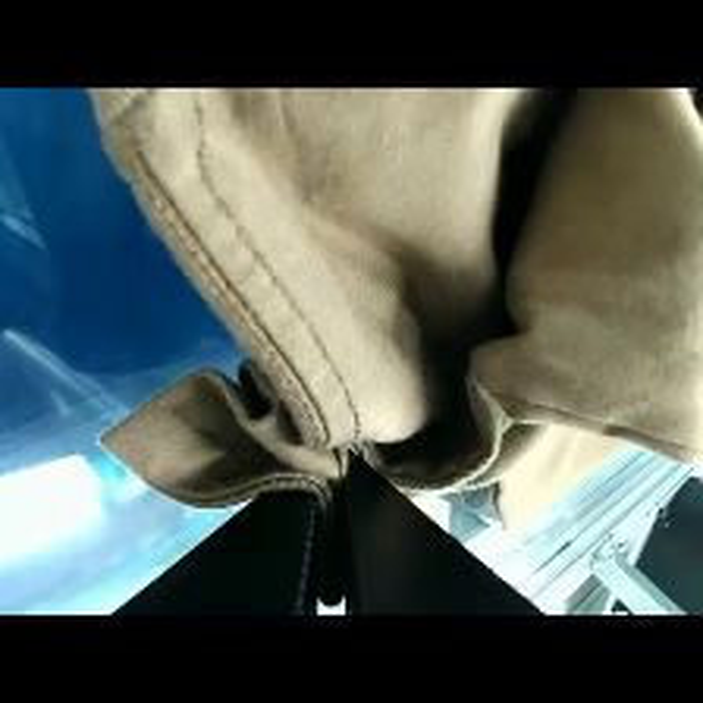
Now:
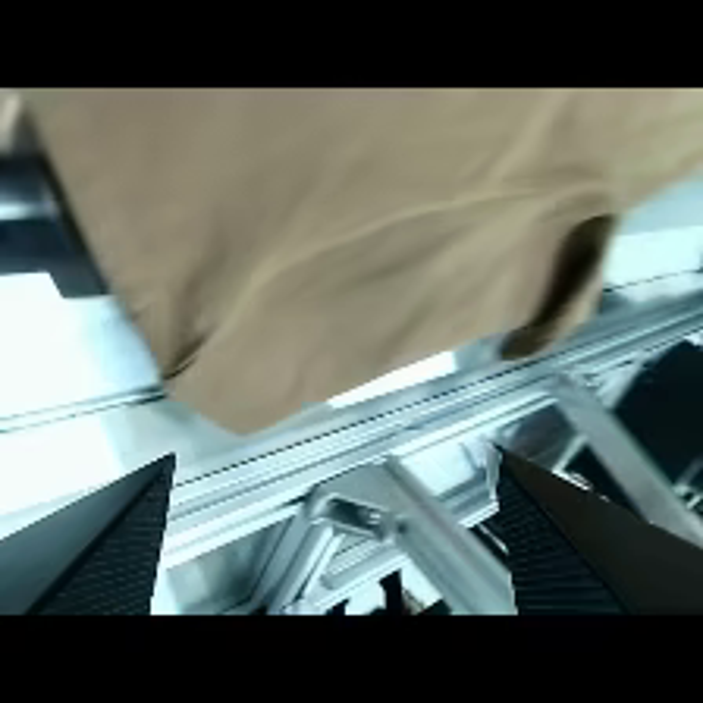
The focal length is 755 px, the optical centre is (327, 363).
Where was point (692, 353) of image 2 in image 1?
[694, 494]
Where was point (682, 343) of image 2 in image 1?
[683, 486]
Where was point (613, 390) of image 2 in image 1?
[636, 542]
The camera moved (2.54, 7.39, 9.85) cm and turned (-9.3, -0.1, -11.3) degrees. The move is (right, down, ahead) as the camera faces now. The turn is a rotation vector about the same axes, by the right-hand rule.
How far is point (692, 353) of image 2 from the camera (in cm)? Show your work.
In image 1: (694, 494)
Lens distortion: small
Corrected for the turn = (694, 494) rotated by (9.3, 0.1, 11.3) degrees = (667, 439)
Parallax in y = 439 - 353 = 86 px
Pixels from centre = 439 - 363 = 76 px
Depth = (focal length · move down - pixels from centre · move ahead) / parallax = (755 · 7.39 - 76 · 9.85) / 86 = (5579.45 - 748.6) / 86 = 4830.85 / 86 = 56.2 cm
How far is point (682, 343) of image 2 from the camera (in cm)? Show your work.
In image 1: (683, 486)
Lens distortion: small
Corrected for the turn = (683, 486) rotated by (9.3, 0.1, 11.3) degrees = (659, 429)
Parallax in y = 429 - 343 = 86 px
Pixels from centre = 429 - 363 = 66 px
Depth = (focal length · move down - pixels from centre · move ahead) / parallax = (755 · 7.39 - 66 · 9.85) / 86 = (5579.45 - 650.1) / 86 = 4929.35 / 86 = 57.3 cm
